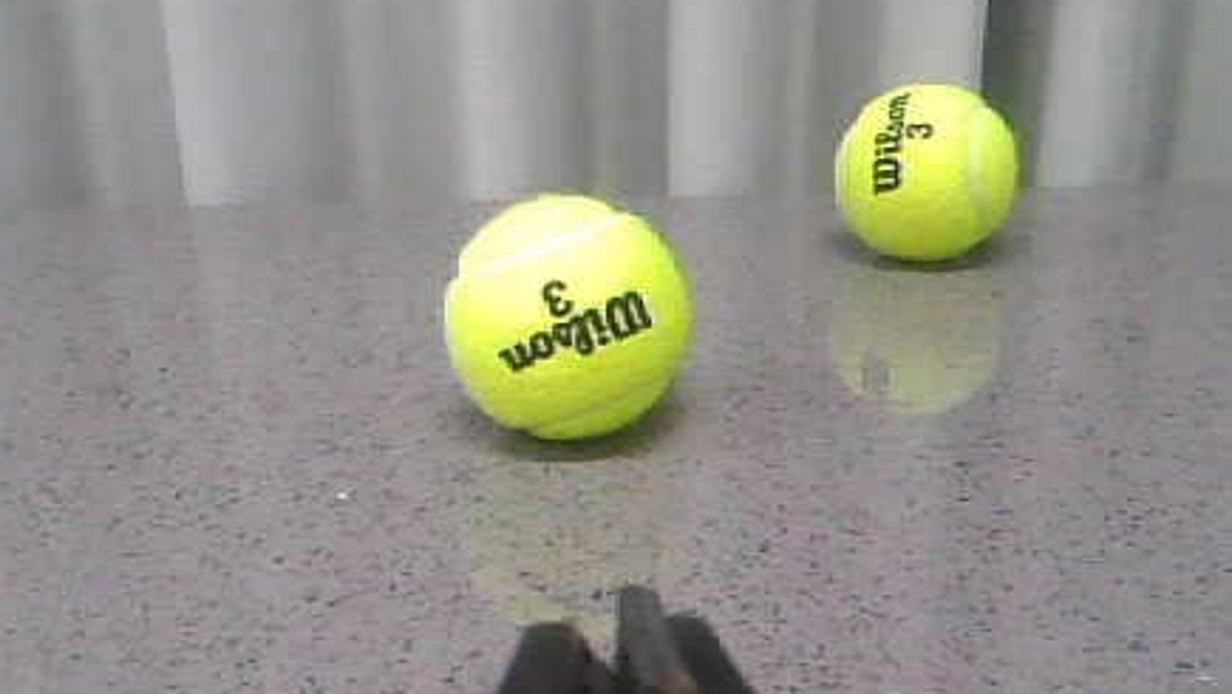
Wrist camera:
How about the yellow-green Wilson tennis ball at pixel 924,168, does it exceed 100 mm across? No.
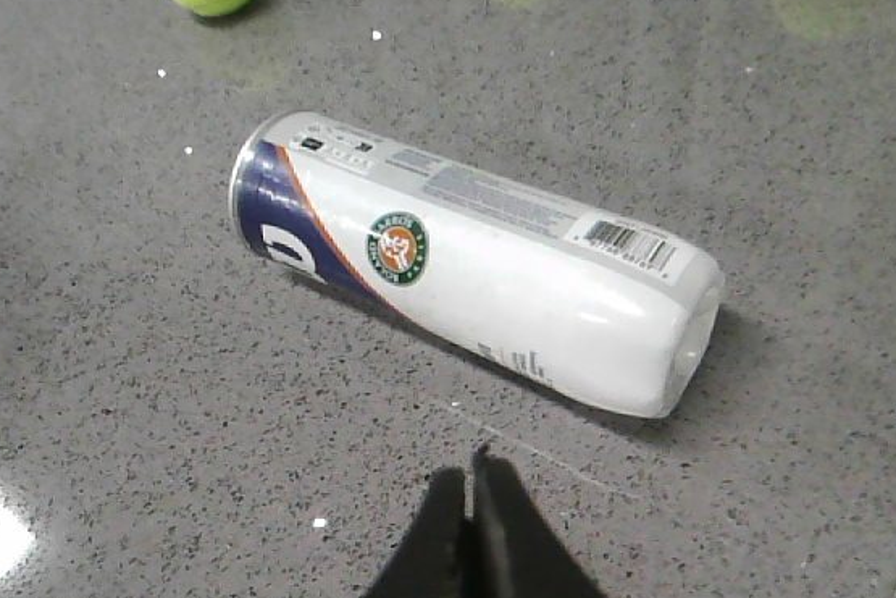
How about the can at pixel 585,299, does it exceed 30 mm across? Yes.
